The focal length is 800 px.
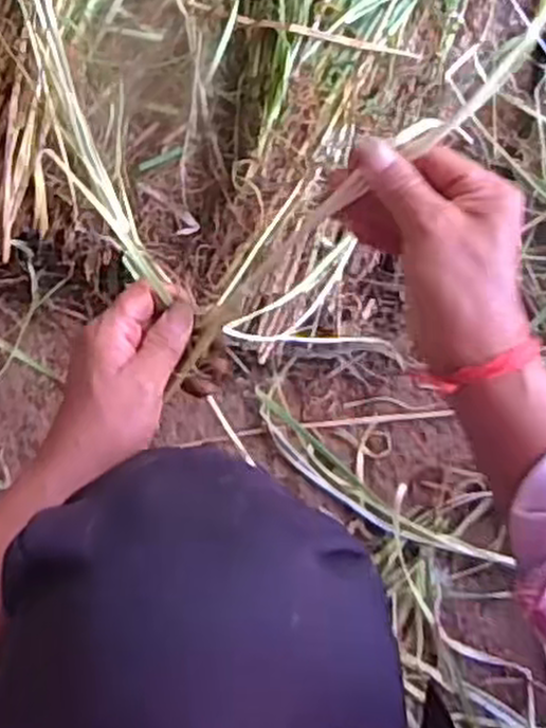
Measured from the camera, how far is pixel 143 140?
633mm

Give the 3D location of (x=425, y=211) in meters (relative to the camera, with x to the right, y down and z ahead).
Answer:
(0.070, -0.073, 0.375)

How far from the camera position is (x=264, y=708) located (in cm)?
30.5

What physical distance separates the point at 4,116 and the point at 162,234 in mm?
158

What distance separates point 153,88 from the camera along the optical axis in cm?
62.8

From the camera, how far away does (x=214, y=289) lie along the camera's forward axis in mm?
650

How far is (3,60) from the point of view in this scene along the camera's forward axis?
576 millimetres

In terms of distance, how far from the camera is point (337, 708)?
1.078 feet

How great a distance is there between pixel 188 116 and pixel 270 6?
112mm

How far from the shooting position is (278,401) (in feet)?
2.347

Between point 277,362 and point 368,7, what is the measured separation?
307 mm

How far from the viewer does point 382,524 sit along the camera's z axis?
72.4 cm

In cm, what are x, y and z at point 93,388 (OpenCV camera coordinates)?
(-9.3, 0.9, 42.1)

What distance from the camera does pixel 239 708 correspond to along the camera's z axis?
0.302 m

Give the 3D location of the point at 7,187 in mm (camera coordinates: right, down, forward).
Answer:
(-211, -140, 607)
